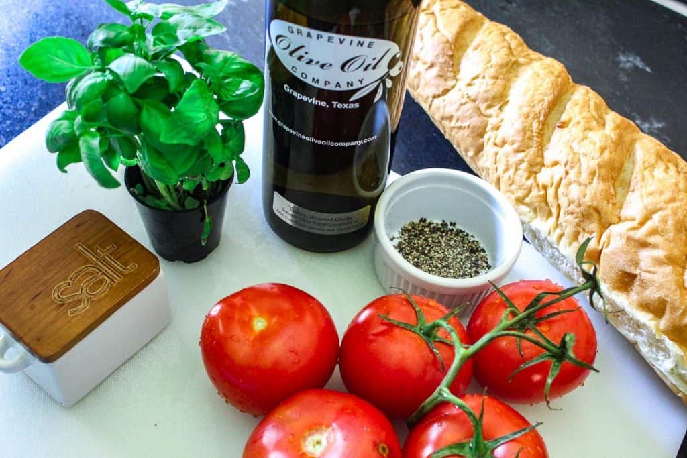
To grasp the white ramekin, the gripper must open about 3 inches.
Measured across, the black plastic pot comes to 3 inches.
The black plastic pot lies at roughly 25 inches from the camera.
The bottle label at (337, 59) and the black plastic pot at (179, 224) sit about 6 inches from each other.
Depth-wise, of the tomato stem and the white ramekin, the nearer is the tomato stem.
